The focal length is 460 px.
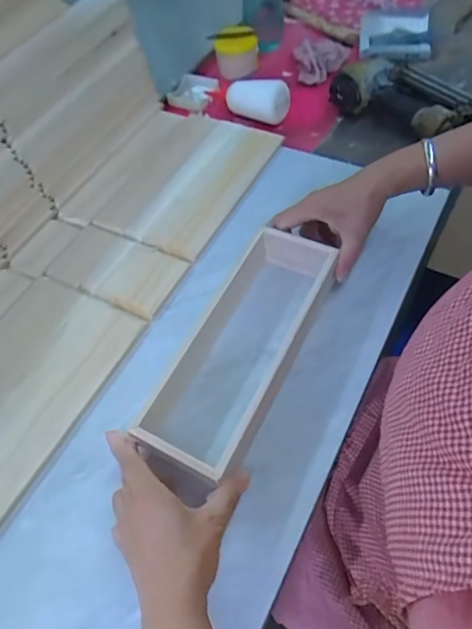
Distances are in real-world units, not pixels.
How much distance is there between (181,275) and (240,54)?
0.484m

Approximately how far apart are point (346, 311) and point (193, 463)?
0.248 metres

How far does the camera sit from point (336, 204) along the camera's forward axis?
20.25 inches

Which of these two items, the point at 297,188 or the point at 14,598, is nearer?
the point at 14,598

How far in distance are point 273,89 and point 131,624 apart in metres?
0.724

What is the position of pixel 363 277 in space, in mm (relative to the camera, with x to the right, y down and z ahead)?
(153, -44, 551)

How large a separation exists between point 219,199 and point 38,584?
0.490 metres

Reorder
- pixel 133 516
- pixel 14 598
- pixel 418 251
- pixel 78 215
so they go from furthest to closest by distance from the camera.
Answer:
pixel 78 215
pixel 418 251
pixel 14 598
pixel 133 516

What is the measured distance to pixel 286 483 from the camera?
1.460 feet

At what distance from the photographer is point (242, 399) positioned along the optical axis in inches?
19.28

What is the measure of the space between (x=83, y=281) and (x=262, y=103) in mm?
415

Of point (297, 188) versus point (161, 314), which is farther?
point (297, 188)

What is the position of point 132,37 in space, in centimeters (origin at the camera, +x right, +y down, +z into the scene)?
(-15.5, -41.6, 69.0)

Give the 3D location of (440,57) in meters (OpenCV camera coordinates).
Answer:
(0.362, -0.454, 0.813)

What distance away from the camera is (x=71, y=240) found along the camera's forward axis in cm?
63.0

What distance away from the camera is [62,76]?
610mm

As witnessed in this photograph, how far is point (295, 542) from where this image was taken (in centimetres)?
41.4

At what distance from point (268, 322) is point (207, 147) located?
0.323 metres

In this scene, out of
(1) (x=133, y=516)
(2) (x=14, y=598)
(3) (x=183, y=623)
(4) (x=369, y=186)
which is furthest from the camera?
(4) (x=369, y=186)

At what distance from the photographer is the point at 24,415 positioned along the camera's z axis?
493 mm

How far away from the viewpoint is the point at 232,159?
696 mm

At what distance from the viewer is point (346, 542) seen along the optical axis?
0.460 m

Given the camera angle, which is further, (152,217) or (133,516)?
(152,217)
